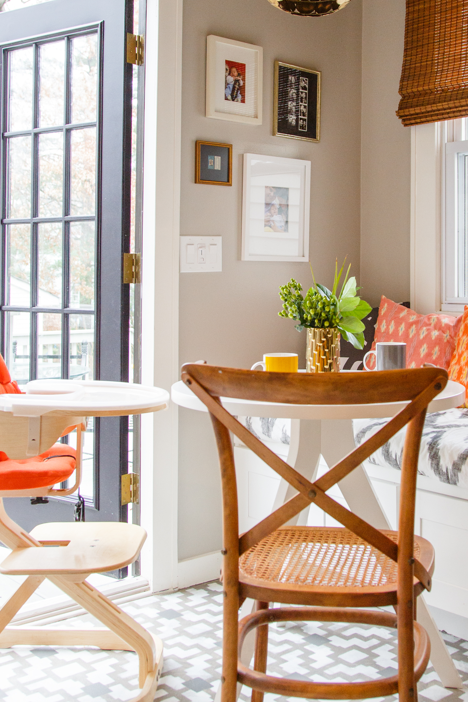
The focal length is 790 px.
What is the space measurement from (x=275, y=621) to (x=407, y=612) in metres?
0.35

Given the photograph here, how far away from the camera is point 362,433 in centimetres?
252

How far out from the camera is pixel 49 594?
2.86m

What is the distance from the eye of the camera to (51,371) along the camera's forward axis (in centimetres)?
304

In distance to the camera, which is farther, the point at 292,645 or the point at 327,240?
the point at 327,240

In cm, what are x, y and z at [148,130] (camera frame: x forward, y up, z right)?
(273, 77, -30)

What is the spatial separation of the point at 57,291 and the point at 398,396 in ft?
5.87

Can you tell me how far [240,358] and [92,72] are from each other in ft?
3.88

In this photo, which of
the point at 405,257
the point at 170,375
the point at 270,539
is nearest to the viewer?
the point at 270,539

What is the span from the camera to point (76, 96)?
2.83 m

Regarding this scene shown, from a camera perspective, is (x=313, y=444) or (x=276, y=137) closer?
(x=313, y=444)

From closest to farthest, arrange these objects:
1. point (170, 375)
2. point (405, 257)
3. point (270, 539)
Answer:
1. point (270, 539)
2. point (170, 375)
3. point (405, 257)

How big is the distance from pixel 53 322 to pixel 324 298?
1.27 metres

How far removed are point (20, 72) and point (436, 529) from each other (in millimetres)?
2233

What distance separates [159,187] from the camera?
2698 millimetres

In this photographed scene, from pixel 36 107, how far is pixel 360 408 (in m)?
1.98

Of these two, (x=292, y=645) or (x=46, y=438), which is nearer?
(x=46, y=438)

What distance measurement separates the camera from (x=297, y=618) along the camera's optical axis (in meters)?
1.72

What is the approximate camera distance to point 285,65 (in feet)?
10.0

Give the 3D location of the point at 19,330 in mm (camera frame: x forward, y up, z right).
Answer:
(3098, 84, -823)

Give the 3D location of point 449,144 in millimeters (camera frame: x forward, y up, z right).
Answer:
(3100, 833, 867)

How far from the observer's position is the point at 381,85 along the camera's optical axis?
10.8ft

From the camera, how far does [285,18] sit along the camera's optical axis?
3.05m
